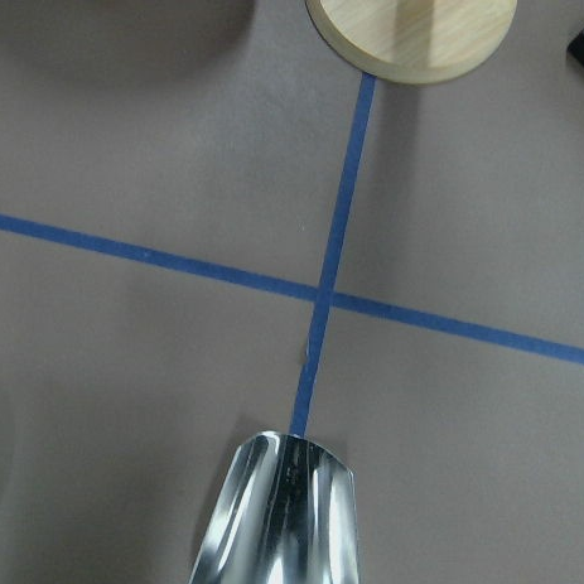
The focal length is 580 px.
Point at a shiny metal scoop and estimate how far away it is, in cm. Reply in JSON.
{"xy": [279, 548], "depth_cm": 32.8}
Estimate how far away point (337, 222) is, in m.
0.386
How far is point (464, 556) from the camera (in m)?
0.356
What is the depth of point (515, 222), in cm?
39.1
